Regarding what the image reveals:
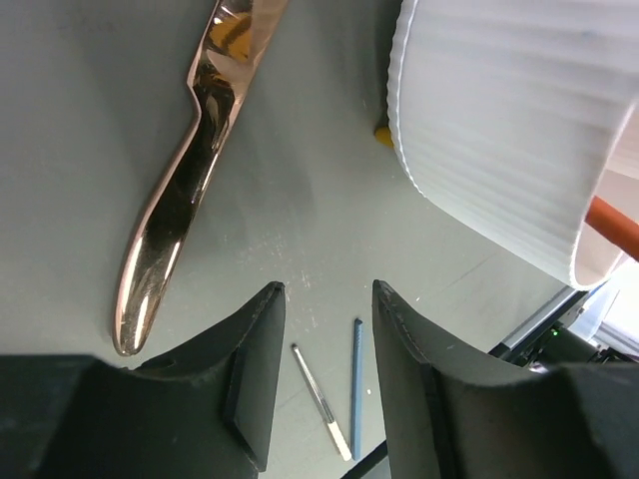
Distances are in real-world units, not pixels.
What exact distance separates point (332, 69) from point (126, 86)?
0.072m

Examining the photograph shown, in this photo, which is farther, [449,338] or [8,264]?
[8,264]

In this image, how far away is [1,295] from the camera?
0.383 ft

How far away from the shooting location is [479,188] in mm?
126

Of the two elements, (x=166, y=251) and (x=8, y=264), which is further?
(x=166, y=251)

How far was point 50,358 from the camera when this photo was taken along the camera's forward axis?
0.114ft

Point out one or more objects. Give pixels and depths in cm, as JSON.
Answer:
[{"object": "white holder", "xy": [499, 130], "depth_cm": 10.8}, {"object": "grey table", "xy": [80, 100], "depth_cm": 10.4}, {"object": "bronze utensil", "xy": [190, 190], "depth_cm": 13.2}]

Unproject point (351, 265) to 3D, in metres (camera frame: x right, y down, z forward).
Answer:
(0.015, 0.014, 0.213)

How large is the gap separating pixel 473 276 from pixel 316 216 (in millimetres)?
193

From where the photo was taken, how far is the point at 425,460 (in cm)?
7.0

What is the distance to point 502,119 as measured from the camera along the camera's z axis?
0.349 feet

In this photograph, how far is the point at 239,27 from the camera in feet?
0.380

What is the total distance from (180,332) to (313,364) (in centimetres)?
10.1

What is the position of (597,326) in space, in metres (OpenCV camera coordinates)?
(0.555, 0.176, 0.784)

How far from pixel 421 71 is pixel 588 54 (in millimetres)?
49

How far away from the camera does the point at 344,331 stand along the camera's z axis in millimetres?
244

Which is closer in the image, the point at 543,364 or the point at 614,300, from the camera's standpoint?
the point at 543,364

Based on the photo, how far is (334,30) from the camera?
137mm
